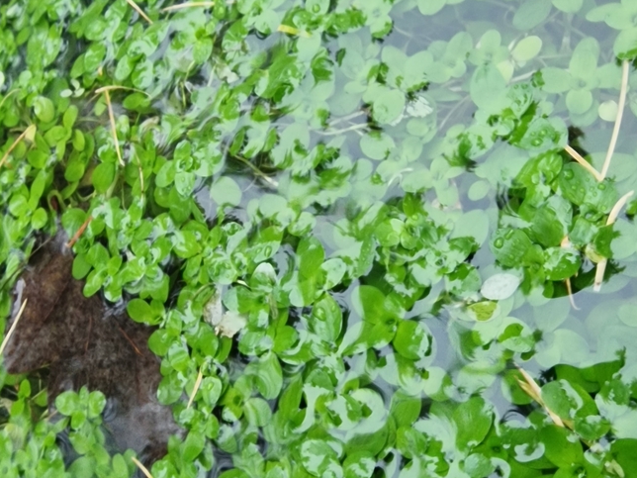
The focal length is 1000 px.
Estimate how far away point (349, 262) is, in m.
0.284
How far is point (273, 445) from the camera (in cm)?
28.4
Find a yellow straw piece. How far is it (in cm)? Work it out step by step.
Pixel: (114, 128)
Endpoints: (107, 89), (121, 165)
Size in the image = √((121 − 107)² + (165 − 89)²) = 77 px
True size ≈ 2.7 cm
Depth = focal length × true size ÷ size in the image = 1000 × 2.7 ÷ 77 = 35.1 cm
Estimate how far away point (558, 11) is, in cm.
28.0
